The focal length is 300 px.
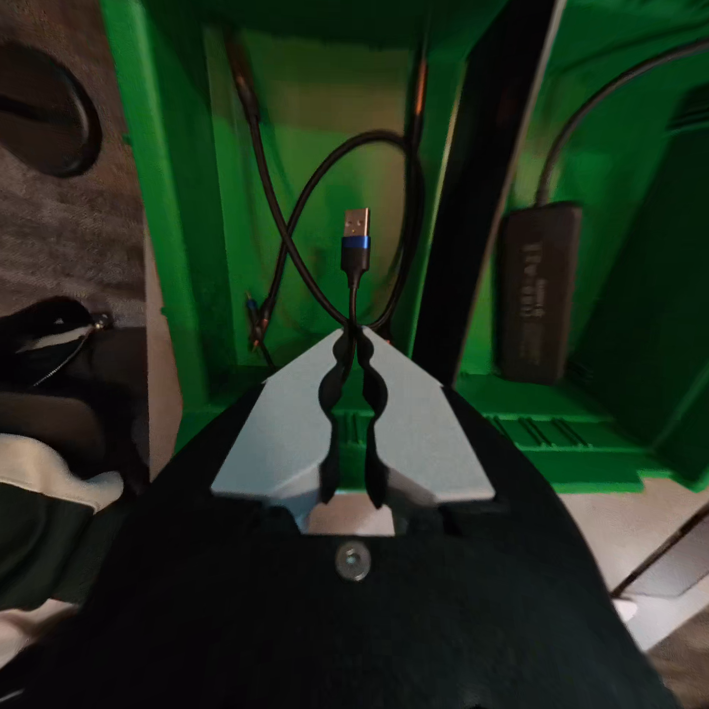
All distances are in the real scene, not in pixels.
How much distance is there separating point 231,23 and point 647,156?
0.782 feet

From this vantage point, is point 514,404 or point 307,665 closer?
point 307,665

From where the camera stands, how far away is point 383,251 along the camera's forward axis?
0.194 m

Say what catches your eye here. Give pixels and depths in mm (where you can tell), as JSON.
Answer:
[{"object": "green bin", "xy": [184, 215], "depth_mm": 141}, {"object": "thin black usb cable", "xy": [355, 268]}]

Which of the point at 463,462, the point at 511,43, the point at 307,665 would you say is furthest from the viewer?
the point at 511,43

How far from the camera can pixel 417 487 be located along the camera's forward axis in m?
0.066

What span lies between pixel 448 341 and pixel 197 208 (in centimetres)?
14.5

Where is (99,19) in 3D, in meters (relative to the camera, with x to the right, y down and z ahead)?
(-0.549, -0.722, 0.641)

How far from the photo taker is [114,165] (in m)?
0.754

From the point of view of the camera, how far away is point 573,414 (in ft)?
0.659

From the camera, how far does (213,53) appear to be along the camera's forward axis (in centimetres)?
14.8

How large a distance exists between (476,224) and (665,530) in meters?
0.463

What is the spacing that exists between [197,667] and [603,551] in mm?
494

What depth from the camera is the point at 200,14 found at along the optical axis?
5.35 inches

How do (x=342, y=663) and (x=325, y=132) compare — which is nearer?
(x=342, y=663)

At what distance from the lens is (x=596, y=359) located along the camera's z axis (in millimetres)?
217

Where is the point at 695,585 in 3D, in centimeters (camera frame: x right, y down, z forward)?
(46.6, 31.6, 40.7)

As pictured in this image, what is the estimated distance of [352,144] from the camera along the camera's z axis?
0.164m
